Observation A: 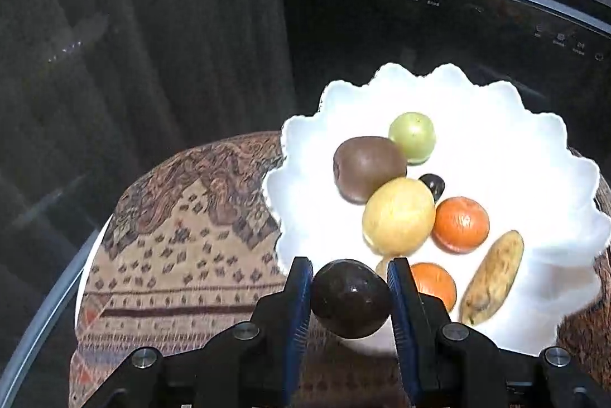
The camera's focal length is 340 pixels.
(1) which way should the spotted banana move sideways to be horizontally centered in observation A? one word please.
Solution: Left.
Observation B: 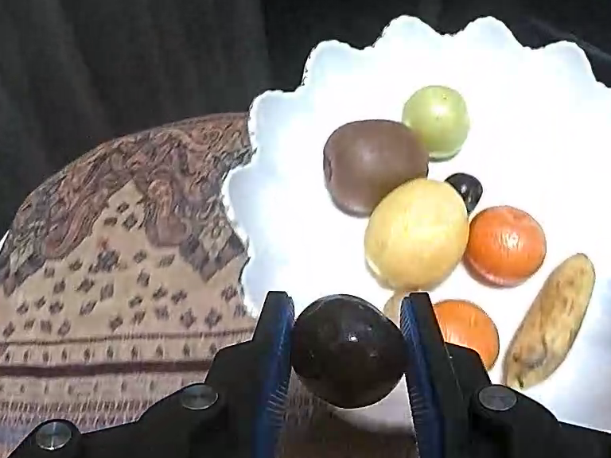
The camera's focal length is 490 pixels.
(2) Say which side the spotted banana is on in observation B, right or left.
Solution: Right.
